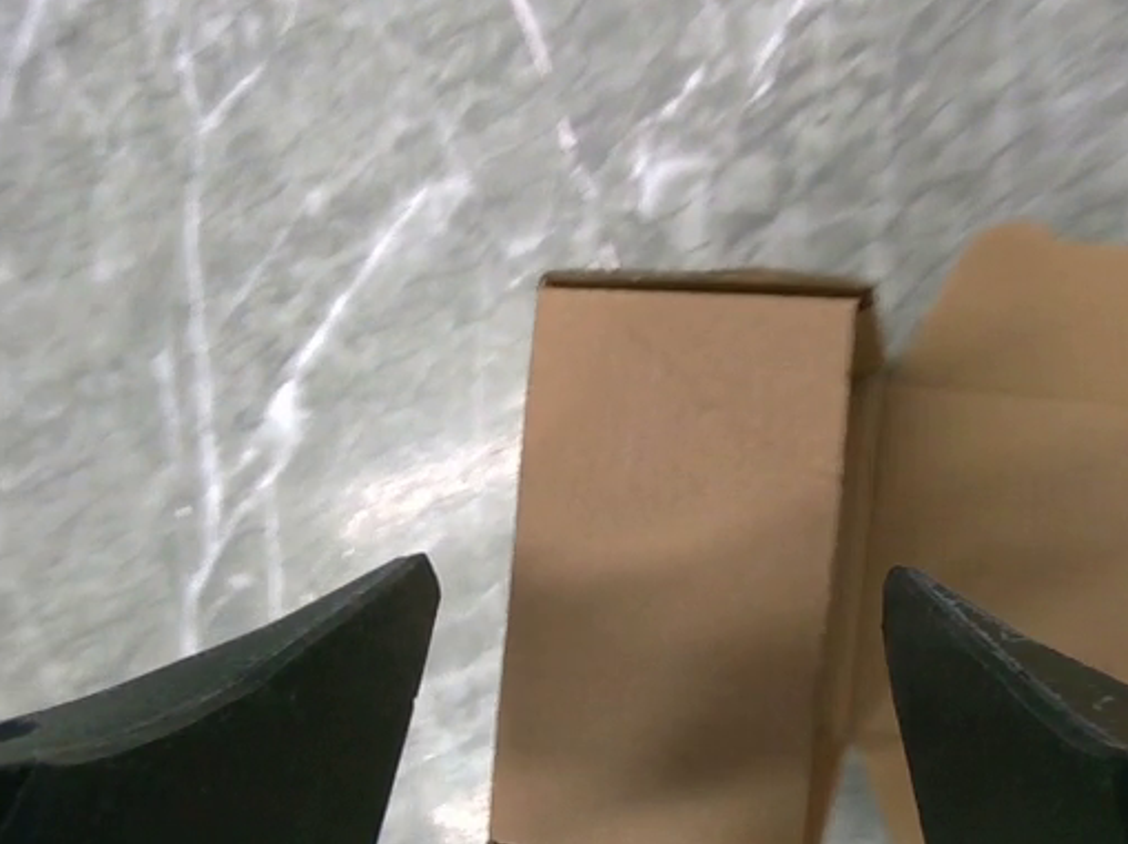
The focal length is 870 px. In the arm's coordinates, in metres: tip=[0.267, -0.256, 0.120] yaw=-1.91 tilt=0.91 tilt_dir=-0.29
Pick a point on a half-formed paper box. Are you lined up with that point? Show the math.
Half-formed paper box: at (730, 481)
Going straight down, the gripper lands at: (656, 580)
Gap right in the picture ≈ 0.013 m
Gap up in the picture ≈ 0.017 m
Picture right, in the arm's axes = (cos(yaw), sin(yaw)) = (cos(-1.91), sin(-1.91)) = (-0.333, -0.943)
Picture up, in the arm's axes = (-sin(yaw), cos(yaw)) = (0.943, -0.333)
Move = gap right · picture right + gap up · picture up = 0.013 · (-0.333, -0.943) + 0.017 · (0.943, -0.333) = (0.012, -0.018) m
Goal = tip + move = (0.267, -0.256) + (0.012, -0.018) = (0.279, -0.274) m
Distance to move = √(0.012² + (-0.018)²) = 0.022 m
Lined up (within 0.02 m)? 0.022 ≥ 0.02, so no
